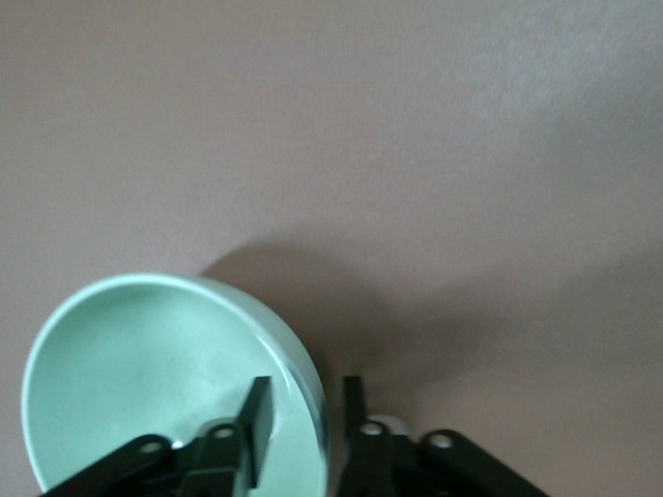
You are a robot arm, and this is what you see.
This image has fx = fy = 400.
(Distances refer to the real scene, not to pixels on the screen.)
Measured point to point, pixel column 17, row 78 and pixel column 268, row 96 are 14.3 cm apart.
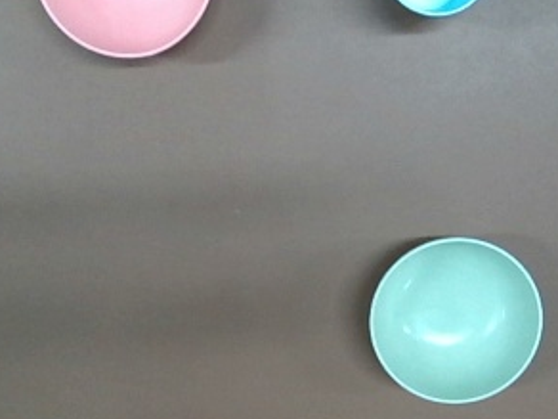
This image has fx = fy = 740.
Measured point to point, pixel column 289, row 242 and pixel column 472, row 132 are 17.5 cm apart.
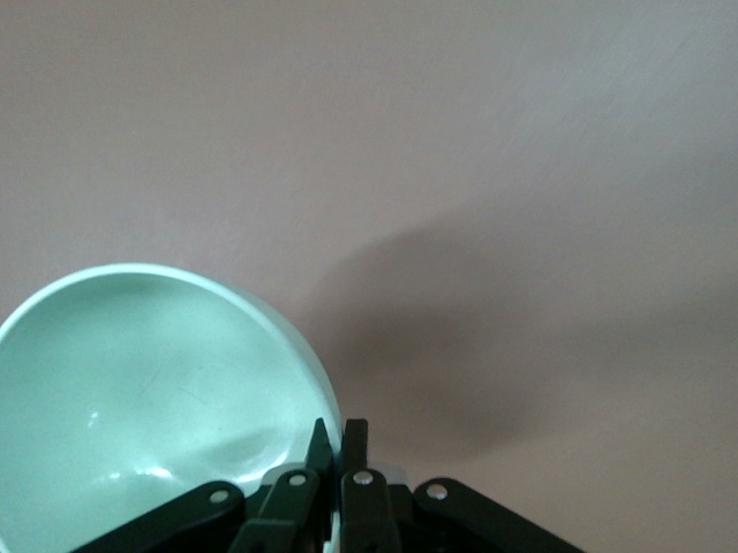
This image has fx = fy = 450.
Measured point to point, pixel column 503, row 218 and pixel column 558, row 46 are 8.9 cm apart.
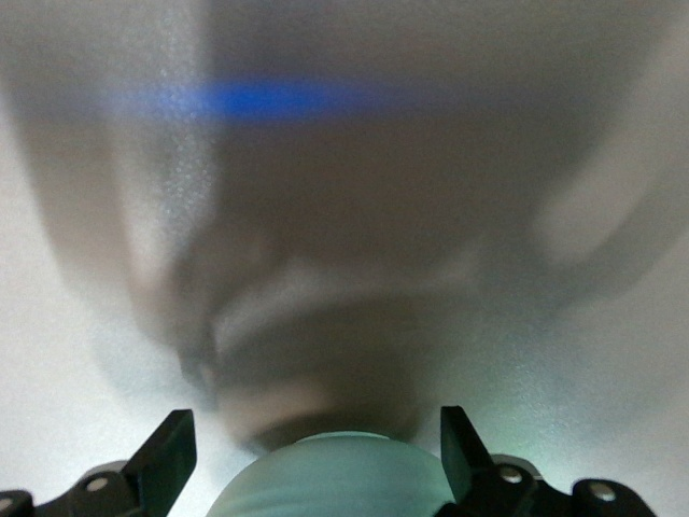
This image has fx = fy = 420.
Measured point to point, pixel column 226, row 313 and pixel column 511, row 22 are 10.2 cm apart.
